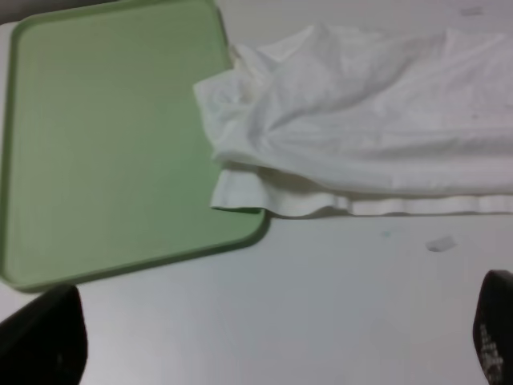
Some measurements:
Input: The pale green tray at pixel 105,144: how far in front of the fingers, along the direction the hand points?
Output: 0.393 meters.
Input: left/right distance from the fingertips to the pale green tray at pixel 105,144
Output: 0.164 meters left.
